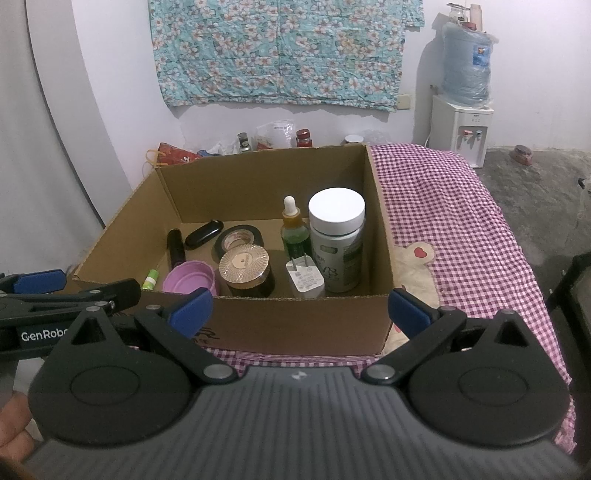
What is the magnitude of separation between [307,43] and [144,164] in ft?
3.157

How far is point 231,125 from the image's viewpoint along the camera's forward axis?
4.676 ft

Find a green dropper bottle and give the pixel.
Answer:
(294, 228)

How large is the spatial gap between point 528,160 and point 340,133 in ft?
4.179

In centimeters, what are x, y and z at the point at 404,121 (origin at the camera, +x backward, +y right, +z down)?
(-139.1, 57.5, -61.2)

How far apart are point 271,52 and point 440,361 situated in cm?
143.1

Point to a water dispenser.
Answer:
[461,125]

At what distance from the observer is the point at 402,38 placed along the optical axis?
3.499 ft

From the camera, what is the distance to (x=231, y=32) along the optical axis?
3.492ft

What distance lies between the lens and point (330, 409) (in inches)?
1.80

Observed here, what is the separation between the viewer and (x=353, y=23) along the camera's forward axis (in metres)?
1.038

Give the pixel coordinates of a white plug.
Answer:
(305,278)

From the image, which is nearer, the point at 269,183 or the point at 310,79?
the point at 269,183

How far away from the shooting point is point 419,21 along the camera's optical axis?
0.989 meters

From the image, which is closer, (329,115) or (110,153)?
(110,153)

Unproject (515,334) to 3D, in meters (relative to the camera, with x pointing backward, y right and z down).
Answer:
(-0.065, 0.070, 0.034)

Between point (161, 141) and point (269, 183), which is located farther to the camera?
point (161, 141)

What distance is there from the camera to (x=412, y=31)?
1.042m

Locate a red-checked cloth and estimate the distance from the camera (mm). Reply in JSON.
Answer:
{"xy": [461, 221], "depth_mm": 365}

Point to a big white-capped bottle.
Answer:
(337, 240)

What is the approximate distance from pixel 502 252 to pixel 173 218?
0.493 meters

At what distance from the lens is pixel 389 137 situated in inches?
57.55
